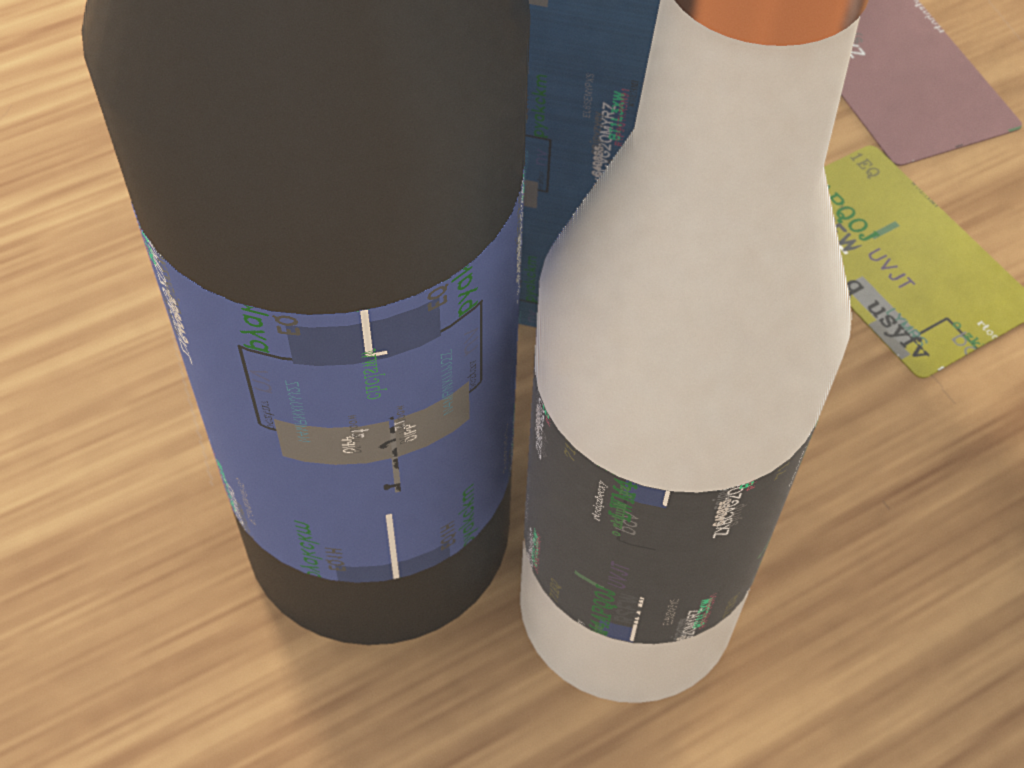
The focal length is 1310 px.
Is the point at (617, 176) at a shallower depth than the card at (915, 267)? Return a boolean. true
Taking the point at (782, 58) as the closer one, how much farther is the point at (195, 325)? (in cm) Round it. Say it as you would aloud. seven centimetres
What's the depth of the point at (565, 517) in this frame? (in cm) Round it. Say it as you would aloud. twenty-eight centimetres
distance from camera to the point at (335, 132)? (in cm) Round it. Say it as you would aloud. twenty centimetres
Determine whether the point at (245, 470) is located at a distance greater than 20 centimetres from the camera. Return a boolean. true
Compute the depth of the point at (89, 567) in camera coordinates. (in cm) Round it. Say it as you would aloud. thirty-seven centimetres
